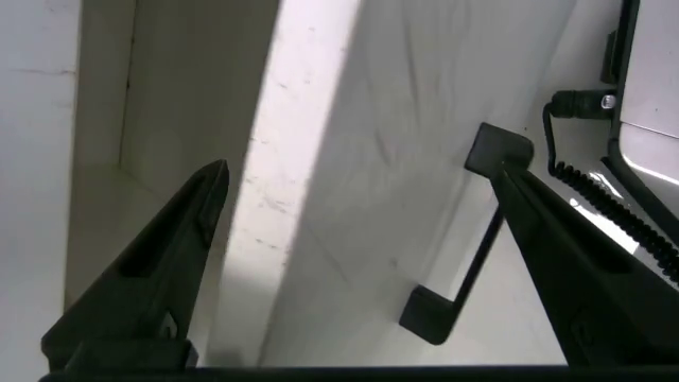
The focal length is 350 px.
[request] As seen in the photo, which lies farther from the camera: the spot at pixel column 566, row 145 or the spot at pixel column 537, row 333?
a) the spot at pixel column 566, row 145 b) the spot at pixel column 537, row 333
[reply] b
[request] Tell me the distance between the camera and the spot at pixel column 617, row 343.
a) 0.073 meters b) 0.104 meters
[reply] a
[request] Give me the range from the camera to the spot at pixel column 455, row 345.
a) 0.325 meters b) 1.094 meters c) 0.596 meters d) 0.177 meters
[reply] c
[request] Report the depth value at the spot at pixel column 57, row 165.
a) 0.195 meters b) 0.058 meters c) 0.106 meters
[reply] c
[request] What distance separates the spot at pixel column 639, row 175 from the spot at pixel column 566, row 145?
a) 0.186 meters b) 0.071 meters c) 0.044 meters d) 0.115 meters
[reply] d
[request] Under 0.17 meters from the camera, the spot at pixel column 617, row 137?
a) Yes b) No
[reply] b
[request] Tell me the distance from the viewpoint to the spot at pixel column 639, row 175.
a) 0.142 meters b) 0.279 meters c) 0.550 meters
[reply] b
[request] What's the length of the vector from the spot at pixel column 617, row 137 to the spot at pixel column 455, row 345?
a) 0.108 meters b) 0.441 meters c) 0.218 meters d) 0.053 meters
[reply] b
